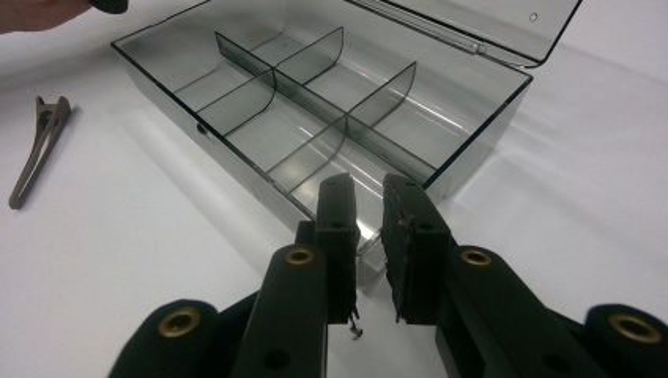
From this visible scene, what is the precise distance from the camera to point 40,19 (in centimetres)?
21.8

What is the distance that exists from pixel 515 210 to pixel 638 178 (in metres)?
0.071

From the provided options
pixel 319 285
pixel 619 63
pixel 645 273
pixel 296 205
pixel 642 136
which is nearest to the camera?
pixel 319 285

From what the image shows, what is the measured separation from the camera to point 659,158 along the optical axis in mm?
184

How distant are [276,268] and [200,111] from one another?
142mm

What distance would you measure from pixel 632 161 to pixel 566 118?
1.58 inches

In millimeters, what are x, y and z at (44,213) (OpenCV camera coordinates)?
(-150, 13, 177)

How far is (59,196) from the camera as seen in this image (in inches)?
7.20

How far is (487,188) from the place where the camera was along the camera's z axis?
0.176m

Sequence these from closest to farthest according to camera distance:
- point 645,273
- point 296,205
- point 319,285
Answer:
1. point 319,285
2. point 296,205
3. point 645,273

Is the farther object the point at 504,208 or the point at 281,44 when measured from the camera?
the point at 281,44

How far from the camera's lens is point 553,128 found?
199 mm

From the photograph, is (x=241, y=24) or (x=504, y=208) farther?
(x=241, y=24)

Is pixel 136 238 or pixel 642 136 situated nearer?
pixel 136 238

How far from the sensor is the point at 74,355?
136 mm

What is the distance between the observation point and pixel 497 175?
180 millimetres

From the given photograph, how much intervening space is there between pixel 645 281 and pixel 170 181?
0.752ft

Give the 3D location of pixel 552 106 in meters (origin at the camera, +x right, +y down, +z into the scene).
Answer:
(0.135, -0.051, 0.210)

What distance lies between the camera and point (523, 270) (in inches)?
5.90

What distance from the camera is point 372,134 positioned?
16.7cm

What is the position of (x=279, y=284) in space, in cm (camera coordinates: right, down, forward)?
(-1.0, 1.8, 6.4)

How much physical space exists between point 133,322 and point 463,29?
8.19 inches

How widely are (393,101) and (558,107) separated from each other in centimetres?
10.3
